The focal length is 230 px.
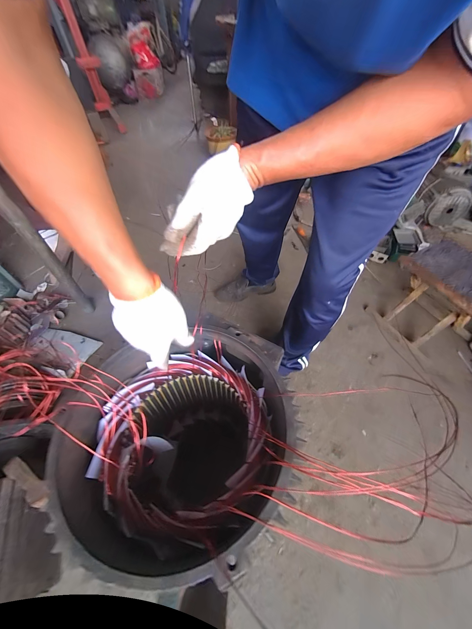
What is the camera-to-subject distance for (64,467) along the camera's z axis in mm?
336

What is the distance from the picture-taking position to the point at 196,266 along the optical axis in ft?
3.975

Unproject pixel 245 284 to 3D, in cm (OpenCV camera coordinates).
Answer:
(4.4, -13.1, 103.5)

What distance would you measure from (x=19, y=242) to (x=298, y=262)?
1.625m

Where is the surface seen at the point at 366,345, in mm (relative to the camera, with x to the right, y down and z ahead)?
(516, 124, 930)

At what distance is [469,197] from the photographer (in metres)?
1.201

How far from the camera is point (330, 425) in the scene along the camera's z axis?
75.4 cm

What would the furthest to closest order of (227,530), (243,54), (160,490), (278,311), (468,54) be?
(278,311) > (160,490) > (243,54) > (227,530) > (468,54)

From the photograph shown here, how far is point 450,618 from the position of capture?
497 mm

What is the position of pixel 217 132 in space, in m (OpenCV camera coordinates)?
(-0.147, -1.427, 1.838)

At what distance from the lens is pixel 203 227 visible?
290 mm

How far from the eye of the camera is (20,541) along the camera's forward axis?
465 millimetres

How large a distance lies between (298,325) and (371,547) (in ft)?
1.851

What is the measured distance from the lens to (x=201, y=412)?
70.7cm

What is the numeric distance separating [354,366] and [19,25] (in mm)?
1019

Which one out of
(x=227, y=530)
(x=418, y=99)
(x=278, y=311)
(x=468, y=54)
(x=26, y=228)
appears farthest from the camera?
(x=278, y=311)

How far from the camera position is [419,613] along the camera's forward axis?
506 mm

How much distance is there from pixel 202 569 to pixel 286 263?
1.216 m

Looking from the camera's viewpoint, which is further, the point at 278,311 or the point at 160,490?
the point at 278,311

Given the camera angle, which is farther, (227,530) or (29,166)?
(227,530)

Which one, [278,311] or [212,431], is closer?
[212,431]

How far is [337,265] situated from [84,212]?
0.406 metres

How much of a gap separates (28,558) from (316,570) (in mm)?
621
